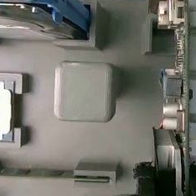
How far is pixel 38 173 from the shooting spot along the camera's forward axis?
1.005ft

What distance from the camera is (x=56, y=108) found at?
167 mm

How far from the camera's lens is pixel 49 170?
31.2cm

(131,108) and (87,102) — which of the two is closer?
(87,102)

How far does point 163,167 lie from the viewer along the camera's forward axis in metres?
0.14

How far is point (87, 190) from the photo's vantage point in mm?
309

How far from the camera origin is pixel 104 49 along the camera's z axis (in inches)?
11.85

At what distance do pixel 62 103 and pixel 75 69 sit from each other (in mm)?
18

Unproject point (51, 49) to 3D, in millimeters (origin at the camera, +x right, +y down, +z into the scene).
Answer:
(-41, -45, 306)

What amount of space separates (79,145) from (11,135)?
0.193 feet

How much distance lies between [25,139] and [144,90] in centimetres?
11.6

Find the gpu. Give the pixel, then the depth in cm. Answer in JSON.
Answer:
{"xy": [175, 93], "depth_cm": 14.7}

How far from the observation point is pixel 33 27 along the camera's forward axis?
0.667 ft

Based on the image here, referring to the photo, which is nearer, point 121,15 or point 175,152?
point 175,152

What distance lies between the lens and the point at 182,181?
0.450 feet

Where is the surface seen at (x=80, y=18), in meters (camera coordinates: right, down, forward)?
(-0.012, -0.055, 0.233)

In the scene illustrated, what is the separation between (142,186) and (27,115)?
20.1cm

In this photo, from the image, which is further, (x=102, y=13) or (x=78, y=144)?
(x=78, y=144)

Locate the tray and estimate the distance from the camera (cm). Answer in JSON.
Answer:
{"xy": [102, 152], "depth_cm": 30.8}
